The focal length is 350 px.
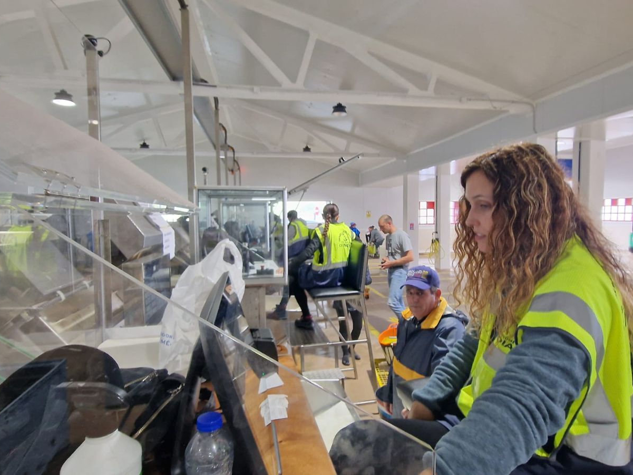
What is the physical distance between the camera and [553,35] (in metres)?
2.60

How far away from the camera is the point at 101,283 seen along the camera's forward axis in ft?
3.92

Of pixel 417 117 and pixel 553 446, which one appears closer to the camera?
pixel 553 446

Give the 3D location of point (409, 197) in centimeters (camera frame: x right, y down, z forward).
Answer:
(222, -93, 812)

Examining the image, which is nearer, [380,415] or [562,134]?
[380,415]

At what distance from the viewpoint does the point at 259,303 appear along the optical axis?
2700mm

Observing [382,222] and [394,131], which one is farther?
[394,131]

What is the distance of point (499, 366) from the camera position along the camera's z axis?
2.58 feet

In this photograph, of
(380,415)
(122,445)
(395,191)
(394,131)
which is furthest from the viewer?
(395,191)

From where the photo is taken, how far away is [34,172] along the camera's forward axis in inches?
22.1

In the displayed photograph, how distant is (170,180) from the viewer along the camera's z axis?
10.0 meters

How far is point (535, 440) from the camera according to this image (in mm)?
572

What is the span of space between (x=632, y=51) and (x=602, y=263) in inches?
122

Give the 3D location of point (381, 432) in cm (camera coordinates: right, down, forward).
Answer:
(12, 34, 61)

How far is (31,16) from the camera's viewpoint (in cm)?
110

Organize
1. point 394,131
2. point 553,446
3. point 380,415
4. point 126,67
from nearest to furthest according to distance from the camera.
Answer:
point 553,446
point 380,415
point 126,67
point 394,131

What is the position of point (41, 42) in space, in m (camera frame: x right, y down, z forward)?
(-0.98, -0.70, 1.28)

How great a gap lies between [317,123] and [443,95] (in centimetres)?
347

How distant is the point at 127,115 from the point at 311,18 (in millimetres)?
3570

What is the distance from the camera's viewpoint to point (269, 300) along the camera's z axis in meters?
5.15

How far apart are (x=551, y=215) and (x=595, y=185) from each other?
14.7ft

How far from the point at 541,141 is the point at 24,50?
4.64 metres

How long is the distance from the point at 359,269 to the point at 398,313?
41.6 inches
